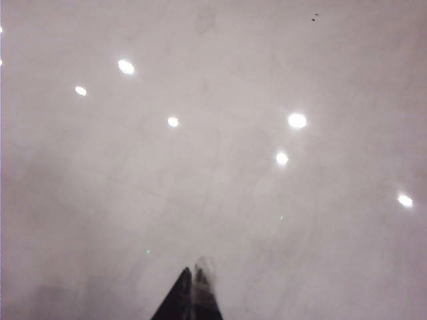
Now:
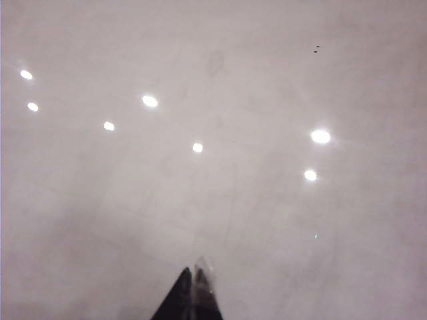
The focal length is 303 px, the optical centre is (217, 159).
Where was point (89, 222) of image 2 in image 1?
[53, 183]
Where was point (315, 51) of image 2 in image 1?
[313, 19]
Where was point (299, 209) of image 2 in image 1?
[281, 184]
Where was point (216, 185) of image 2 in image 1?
[196, 154]
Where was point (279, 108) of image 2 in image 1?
[269, 77]
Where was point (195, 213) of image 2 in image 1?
[172, 181]
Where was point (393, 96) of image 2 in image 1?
[387, 75]
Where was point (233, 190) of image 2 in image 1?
[214, 160]
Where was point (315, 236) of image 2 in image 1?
[295, 213]
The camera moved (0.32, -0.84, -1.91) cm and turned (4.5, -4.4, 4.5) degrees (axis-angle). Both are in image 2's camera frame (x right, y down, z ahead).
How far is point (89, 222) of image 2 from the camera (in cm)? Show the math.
In image 1: (53, 183)
Lens distortion: small
Corrected for the turn = (53, 183) rotated by (-4.5, 4.4, -4.5) degrees = (84, 217)
Disparity in x = 84 - 89 = -5 px, too small to triangulate
Estimated depth ~ 31.4 cm
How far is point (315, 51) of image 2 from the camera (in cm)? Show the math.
In image 1: (313, 19)
Lens distortion: small
Corrected for the turn = (313, 19) rotated by (-4.5, 4.4, -4.5) degrees = (325, 36)
Disparity in y = 36 - 51 = -15 px
Pixels from centre = 36 - 159 = -123 px
Depth = (focal length * move down - pixels from centre * move ahead) / disparity = (303 * (-0.84) - (-123) * (-1.91)) / (-15) = (-254.52 - 234.93) / (-15) = -489.45 / (-15) = 32.6 cm
